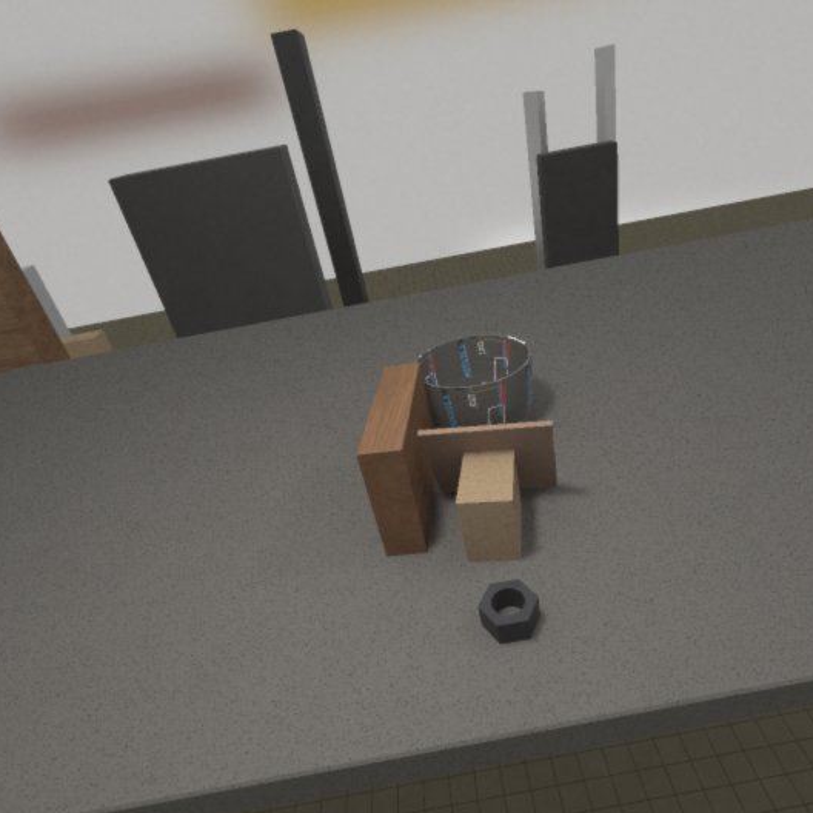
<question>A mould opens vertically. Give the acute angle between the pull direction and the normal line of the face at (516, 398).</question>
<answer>Approximately 85°</answer>
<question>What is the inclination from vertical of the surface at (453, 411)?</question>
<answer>Approximately 4°</answer>
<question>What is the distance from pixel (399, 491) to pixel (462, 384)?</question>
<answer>Approximately 27.1 cm</answer>
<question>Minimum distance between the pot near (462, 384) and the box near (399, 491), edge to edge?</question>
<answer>Approximately 0.5 cm</answer>
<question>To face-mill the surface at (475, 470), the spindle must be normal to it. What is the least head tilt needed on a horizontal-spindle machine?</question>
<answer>Approximately 90°</answer>
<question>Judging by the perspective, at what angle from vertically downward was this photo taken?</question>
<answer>Approximately 62°</answer>
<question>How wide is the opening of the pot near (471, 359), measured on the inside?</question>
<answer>Approximately 12.8 cm</answer>
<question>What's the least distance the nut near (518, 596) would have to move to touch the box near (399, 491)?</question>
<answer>Approximately 8.1 cm</answer>
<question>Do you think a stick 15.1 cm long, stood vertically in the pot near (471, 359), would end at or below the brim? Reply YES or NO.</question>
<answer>NO</answer>
